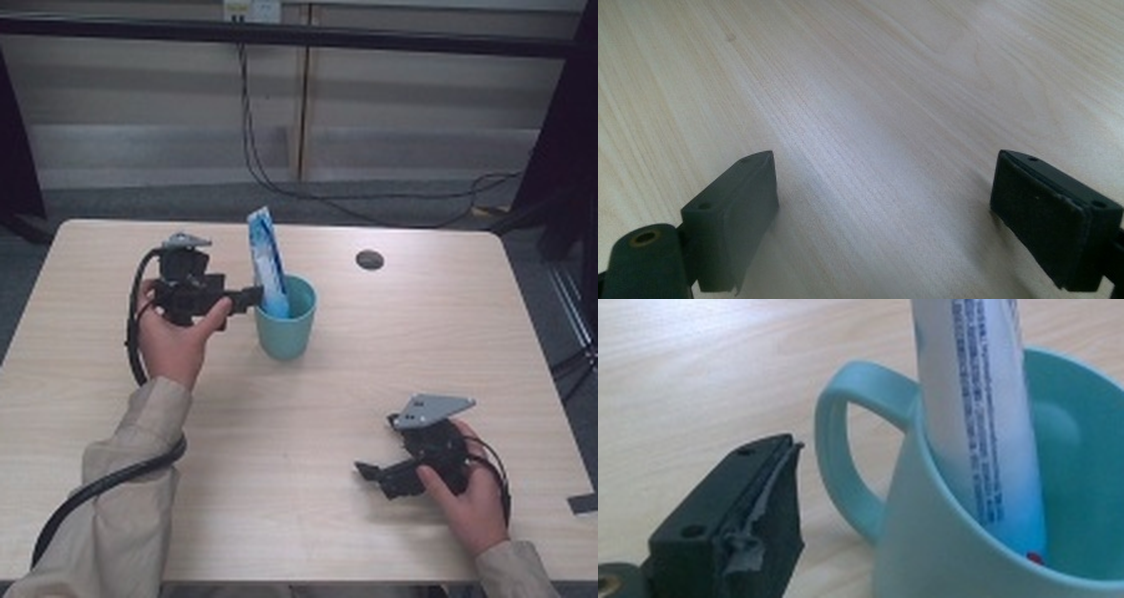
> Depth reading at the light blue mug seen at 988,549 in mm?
130 millimeters.
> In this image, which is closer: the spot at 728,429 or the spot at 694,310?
The spot at 728,429.
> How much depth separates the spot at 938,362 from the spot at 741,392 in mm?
141 millimeters.
